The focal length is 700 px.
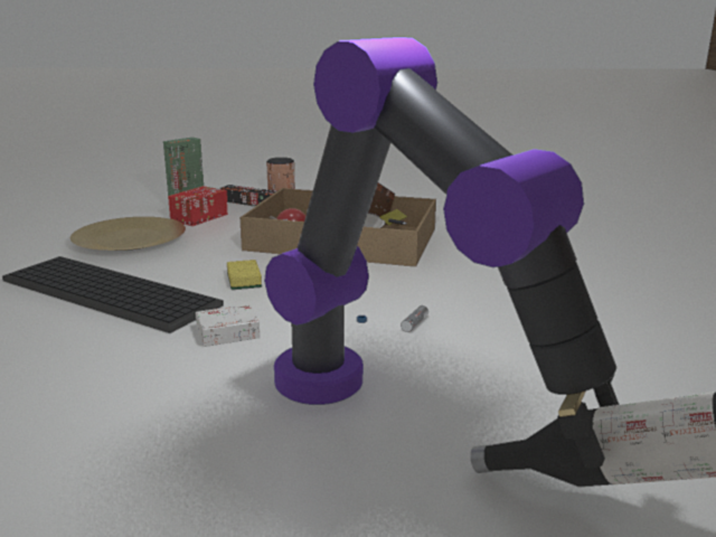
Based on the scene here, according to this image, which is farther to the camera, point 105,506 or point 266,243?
point 266,243

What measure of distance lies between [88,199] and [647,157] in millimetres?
1835

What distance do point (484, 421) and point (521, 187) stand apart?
0.395m

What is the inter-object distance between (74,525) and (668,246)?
1.318m

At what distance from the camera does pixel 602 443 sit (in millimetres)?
675

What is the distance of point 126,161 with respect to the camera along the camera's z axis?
233.9 centimetres

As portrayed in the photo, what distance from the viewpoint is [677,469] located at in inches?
25.26

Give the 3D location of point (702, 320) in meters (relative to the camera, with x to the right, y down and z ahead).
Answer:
(0.582, 0.088, 1.187)

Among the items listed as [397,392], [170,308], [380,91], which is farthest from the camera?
[170,308]

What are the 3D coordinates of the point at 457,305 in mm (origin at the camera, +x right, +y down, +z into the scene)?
(175, 66, 1239)

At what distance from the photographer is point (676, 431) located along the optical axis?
637 mm

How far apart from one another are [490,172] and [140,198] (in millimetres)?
1466

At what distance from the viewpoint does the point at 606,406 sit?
71.2 cm

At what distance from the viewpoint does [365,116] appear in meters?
0.736

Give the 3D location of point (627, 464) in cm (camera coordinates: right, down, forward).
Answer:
(25.5, 18.6, 66.3)

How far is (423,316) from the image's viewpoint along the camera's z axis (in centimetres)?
116.8

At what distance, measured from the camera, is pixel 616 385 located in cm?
98.4

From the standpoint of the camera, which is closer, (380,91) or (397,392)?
(380,91)

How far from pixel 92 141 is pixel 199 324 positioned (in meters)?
1.834

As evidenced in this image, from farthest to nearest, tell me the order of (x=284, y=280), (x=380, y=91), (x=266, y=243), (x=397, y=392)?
(x=266, y=243) > (x=397, y=392) > (x=284, y=280) > (x=380, y=91)

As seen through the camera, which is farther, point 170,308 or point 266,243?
point 266,243

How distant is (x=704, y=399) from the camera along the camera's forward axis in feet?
2.103

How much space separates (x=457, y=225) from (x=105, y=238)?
1.118 meters
